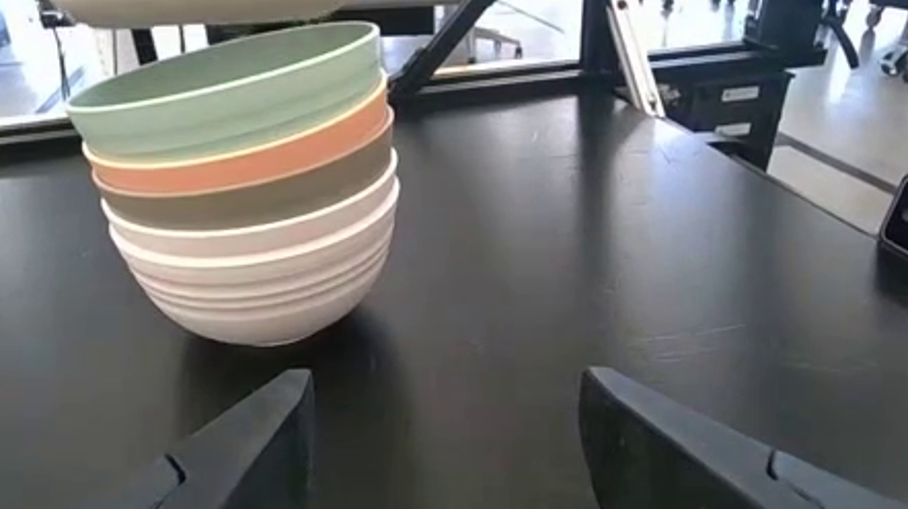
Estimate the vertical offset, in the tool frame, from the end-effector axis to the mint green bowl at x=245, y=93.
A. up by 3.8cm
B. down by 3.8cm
A
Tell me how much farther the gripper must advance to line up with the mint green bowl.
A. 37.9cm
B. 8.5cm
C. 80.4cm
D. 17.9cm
D
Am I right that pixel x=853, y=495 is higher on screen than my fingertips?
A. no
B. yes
A
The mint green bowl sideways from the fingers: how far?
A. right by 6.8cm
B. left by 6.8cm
B
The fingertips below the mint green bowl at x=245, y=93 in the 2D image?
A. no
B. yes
B
